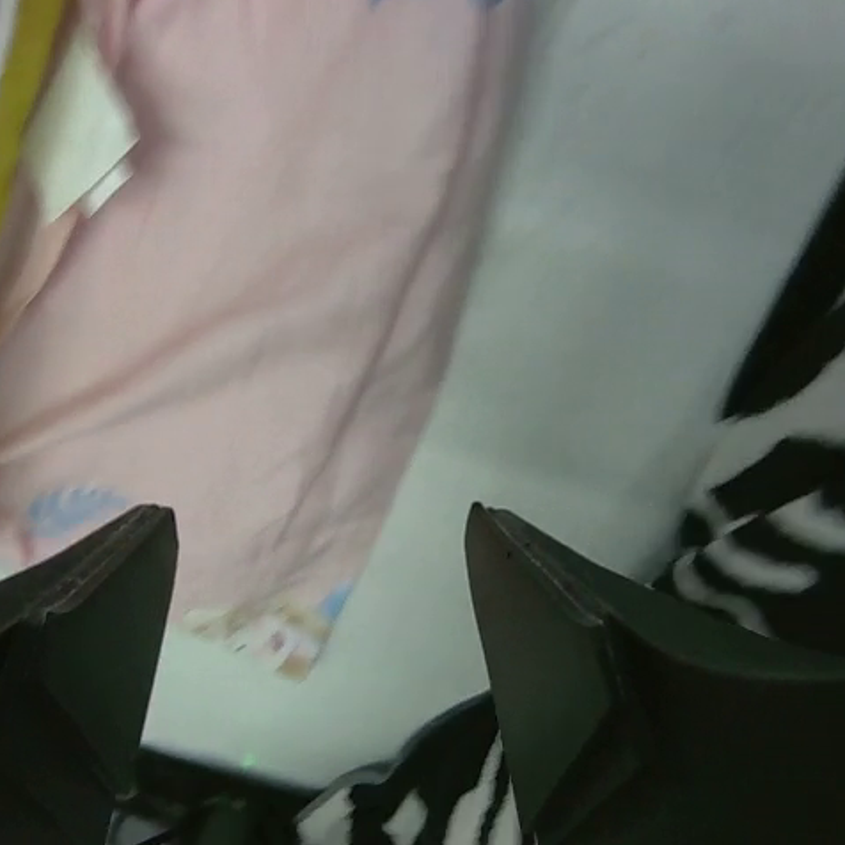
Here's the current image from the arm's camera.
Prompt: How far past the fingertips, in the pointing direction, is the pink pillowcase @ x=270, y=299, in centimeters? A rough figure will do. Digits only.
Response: 14

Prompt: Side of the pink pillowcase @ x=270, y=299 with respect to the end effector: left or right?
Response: left

